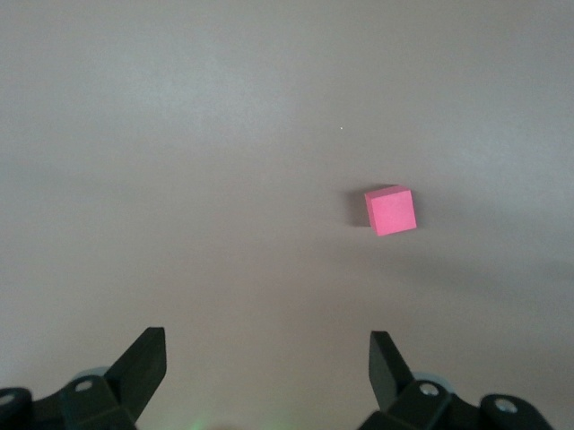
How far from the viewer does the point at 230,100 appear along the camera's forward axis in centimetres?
55.6

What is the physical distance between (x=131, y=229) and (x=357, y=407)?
0.54 meters

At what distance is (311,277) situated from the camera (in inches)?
24.07

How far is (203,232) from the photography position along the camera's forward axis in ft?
1.99

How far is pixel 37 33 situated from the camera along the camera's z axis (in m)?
0.55

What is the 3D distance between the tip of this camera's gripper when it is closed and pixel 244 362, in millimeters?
541

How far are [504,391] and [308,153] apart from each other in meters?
0.56

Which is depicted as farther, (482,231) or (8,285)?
(8,285)

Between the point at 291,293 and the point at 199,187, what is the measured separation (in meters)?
0.24

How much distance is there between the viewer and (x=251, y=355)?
2.141 feet

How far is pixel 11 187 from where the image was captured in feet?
2.00

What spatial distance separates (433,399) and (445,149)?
1.713 ft

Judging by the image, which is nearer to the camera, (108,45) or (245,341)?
(108,45)

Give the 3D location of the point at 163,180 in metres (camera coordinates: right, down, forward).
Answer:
(-0.215, -0.065, 0.591)

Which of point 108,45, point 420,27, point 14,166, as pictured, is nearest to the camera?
point 420,27

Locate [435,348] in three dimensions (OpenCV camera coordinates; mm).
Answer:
(264, 234, 626)

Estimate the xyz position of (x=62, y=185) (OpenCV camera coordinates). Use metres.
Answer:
(-0.399, -0.058, 0.604)

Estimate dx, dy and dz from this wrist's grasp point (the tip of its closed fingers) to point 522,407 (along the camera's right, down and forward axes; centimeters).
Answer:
(7.3, -1.1, -7.1)

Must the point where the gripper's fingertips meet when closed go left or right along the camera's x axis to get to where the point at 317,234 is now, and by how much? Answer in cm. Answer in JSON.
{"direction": "right", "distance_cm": 5.7}

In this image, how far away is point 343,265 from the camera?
603 millimetres

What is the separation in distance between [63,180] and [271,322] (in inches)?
17.53

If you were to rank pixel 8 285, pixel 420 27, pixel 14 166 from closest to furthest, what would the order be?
pixel 420 27 → pixel 14 166 → pixel 8 285

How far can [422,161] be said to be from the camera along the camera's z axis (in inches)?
21.92

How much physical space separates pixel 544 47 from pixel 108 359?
0.92 m

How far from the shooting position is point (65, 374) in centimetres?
68.8

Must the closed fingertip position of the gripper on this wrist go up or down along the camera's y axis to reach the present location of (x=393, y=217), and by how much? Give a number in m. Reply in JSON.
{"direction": "up", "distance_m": 0.065}

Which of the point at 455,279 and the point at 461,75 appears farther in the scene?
the point at 455,279
